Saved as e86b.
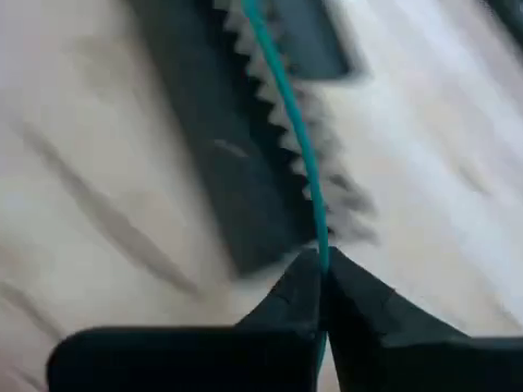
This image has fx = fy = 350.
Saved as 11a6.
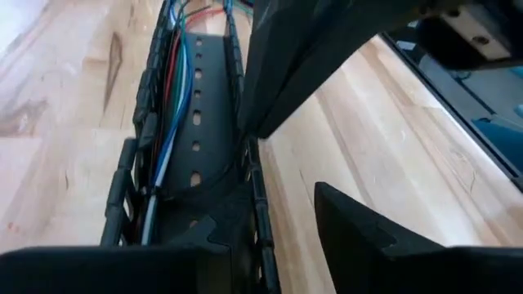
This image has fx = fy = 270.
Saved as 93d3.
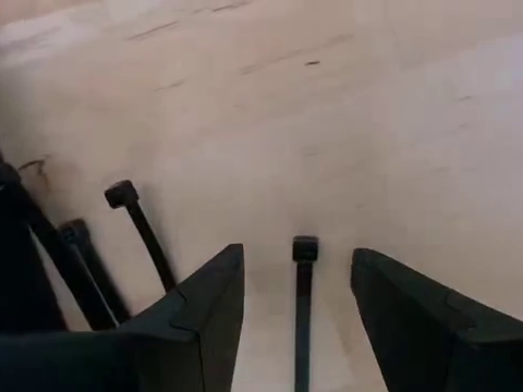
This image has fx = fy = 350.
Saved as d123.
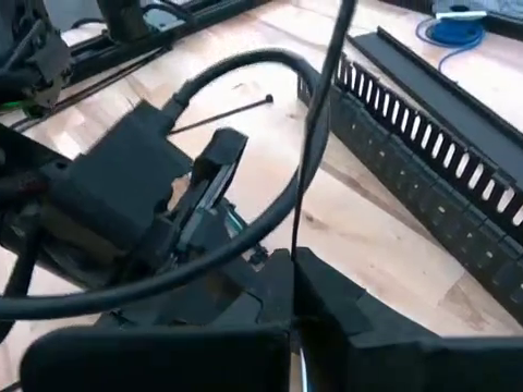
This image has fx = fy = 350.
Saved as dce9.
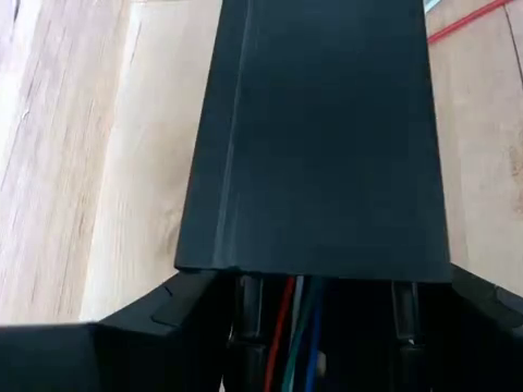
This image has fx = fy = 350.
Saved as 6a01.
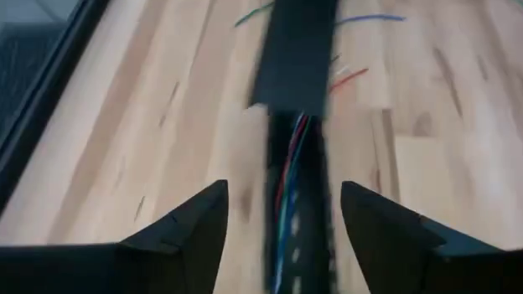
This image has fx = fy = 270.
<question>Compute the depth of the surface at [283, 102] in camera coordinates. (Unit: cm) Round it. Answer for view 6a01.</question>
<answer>28 cm</answer>
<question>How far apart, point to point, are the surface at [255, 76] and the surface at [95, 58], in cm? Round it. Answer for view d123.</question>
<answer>23 cm</answer>
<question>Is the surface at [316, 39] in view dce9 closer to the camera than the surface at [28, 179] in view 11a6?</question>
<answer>yep</answer>
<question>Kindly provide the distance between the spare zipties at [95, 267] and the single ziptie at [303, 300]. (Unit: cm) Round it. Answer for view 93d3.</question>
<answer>7 cm</answer>
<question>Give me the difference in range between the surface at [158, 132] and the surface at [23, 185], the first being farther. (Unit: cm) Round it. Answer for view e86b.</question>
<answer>3 cm</answer>
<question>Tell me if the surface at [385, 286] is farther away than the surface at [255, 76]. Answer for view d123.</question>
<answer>nope</answer>
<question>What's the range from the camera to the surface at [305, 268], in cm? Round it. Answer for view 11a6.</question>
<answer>12 cm</answer>
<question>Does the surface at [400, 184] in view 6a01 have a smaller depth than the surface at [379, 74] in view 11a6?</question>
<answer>yep</answer>
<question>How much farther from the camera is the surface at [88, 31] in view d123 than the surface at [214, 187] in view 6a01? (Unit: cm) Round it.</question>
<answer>46 cm</answer>
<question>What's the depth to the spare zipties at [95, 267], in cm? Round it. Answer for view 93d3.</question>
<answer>12 cm</answer>
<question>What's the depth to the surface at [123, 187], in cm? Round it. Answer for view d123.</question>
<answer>13 cm</answer>
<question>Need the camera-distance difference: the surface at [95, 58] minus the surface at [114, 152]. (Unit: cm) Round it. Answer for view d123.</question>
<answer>35 cm</answer>
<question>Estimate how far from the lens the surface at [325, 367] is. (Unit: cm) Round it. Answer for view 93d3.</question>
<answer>11 cm</answer>
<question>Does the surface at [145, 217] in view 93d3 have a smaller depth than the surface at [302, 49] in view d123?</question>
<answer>yep</answer>
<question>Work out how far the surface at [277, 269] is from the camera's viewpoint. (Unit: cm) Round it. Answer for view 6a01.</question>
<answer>22 cm</answer>
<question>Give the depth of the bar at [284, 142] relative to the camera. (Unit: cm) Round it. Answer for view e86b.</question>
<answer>19 cm</answer>
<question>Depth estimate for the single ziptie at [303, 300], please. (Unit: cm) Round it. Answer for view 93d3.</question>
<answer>10 cm</answer>
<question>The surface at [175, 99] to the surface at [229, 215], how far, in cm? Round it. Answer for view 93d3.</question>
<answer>4 cm</answer>
